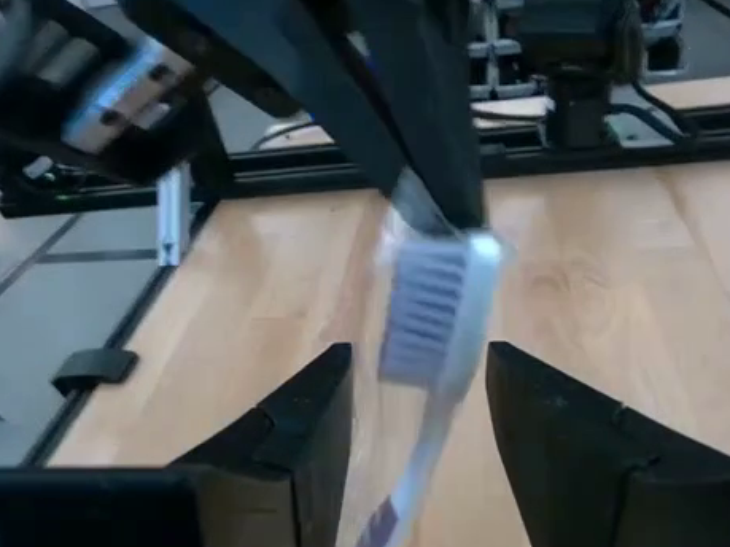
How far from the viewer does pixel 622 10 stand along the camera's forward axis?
0.382 metres

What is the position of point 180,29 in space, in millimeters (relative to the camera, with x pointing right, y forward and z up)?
(-41, 113, 54)

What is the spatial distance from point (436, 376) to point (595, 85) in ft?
1.402

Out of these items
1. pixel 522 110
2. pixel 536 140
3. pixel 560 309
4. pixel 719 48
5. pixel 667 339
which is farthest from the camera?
pixel 719 48

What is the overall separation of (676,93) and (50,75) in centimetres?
59.7

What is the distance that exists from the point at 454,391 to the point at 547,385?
0.015m

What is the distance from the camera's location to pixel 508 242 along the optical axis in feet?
1.323

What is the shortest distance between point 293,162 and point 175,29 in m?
0.443

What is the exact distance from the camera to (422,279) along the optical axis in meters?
0.085

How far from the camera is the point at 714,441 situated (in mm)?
249

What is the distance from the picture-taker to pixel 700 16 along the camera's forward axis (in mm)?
2992

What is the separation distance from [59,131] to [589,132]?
1.413ft

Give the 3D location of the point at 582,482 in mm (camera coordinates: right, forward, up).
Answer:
(29, 67, -28)

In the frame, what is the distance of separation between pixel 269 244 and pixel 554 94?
0.931ft

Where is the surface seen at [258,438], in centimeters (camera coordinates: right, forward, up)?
(-1.3, 6.4, -2.1)

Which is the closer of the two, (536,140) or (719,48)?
(536,140)

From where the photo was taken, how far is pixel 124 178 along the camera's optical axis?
0.161m

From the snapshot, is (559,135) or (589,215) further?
(559,135)

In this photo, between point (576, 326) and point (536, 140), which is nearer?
point (576, 326)

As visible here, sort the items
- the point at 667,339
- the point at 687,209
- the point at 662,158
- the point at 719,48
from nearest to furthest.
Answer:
the point at 667,339 → the point at 687,209 → the point at 662,158 → the point at 719,48

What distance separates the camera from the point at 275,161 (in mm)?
555

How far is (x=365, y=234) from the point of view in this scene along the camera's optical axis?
44.6 cm

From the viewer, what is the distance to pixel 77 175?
0.598 m
